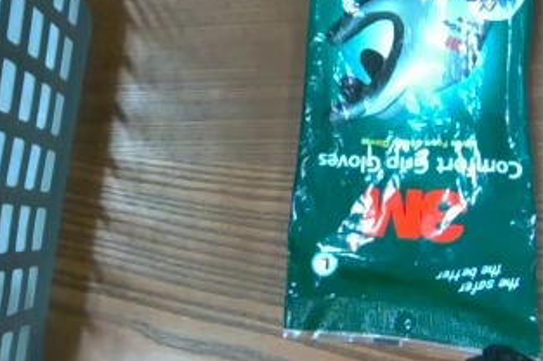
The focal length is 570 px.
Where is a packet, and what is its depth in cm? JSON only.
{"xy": [415, 200], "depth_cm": 33.2}
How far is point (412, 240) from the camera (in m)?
0.330
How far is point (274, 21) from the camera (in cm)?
38.4
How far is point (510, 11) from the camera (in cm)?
32.7
